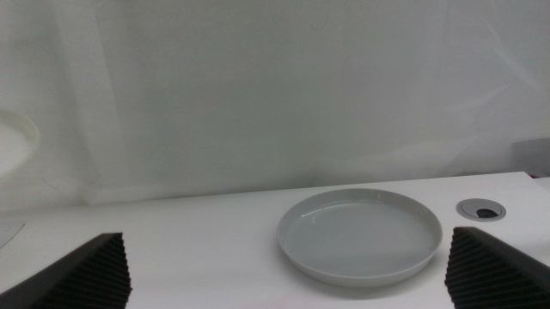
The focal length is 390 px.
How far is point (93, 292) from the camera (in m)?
0.097
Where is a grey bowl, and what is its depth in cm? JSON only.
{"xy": [360, 233], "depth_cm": 46.8}
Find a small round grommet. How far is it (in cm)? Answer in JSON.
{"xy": [481, 209], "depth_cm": 49.7}
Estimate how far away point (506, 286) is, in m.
0.094
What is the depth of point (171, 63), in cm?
55.2
